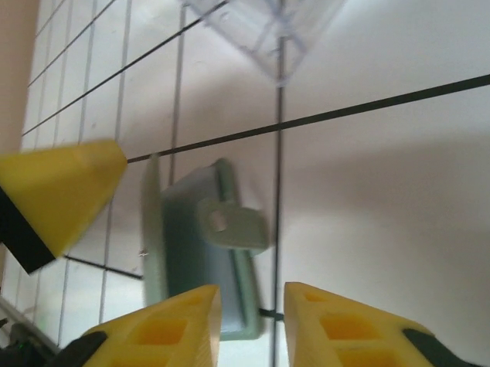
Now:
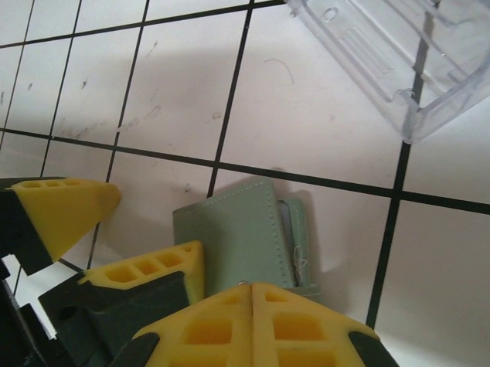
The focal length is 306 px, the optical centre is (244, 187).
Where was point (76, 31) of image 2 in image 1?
[88, 89]
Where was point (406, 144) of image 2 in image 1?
[278, 88]
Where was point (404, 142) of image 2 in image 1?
[277, 87]
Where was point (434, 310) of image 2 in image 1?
[313, 205]
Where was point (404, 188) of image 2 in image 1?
[282, 120]
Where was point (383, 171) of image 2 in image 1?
[268, 113]
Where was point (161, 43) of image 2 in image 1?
[134, 77]
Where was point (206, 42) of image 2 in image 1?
[159, 64]
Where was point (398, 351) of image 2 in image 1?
[295, 247]
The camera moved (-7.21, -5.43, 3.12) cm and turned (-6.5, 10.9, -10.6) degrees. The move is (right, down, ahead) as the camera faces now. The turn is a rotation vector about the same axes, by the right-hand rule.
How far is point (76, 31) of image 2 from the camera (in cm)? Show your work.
In image 1: (88, 89)
Lens distortion: small
Corrected for the turn = (88, 89) rotated by (6.5, -10.9, 10.6) degrees = (24, -5)
Shift in x = 24 - 76 = -52 px
Pixels from centre = 24 - 244 = -220 px
Depth = (focal length · move right - pixels from centre · move ahead) / shift = (306 · (-7.21) - (-220) · 3.12) / (-52) = (-2206.26 - (-686.4)) / (-52) = -1519.86 / (-52) = 29.2 cm
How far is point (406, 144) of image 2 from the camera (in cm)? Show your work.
In image 1: (278, 88)
Lens distortion: small
Corrected for the turn = (278, 88) rotated by (6.5, -10.9, 10.6) degrees = (242, 52)
Shift in x = 242 - 406 = -164 px
Pixels from centre = 242 - 244 = -2 px
Depth = (focal length · move right - pixels from centre · move ahead) / shift = (306 · (-7.21) - (-2) · 3.12) / (-164) = (-2206.26 - (-6.24)) / (-164) = -2200.02 / (-164) = 13.4 cm
